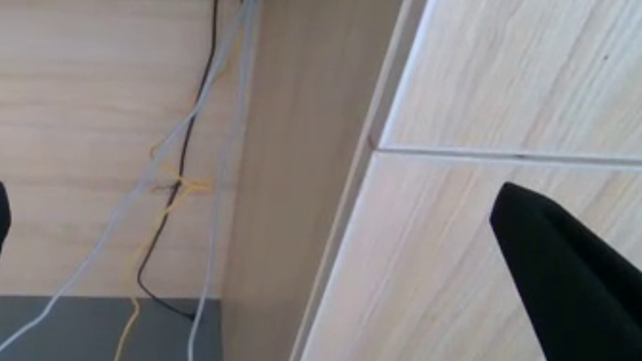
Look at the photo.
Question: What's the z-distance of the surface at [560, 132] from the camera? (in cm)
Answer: 36

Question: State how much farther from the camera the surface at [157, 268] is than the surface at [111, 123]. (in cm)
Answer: 26

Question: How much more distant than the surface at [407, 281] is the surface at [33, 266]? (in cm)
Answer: 76

